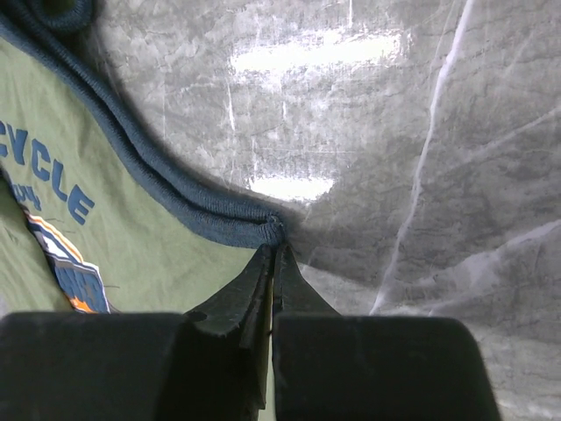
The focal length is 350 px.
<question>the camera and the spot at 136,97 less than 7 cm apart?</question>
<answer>No</answer>
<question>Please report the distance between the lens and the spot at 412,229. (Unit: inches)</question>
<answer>4.8 in.</answer>
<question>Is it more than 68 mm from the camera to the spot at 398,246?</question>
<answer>Yes</answer>
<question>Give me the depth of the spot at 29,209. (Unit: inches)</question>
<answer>I'd estimate 10.1 in.</answer>
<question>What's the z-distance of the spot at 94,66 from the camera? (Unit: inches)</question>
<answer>The camera is 6.5 in from the spot at 94,66.</answer>
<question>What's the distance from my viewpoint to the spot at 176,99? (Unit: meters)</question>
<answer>Approximately 0.149 m.</answer>
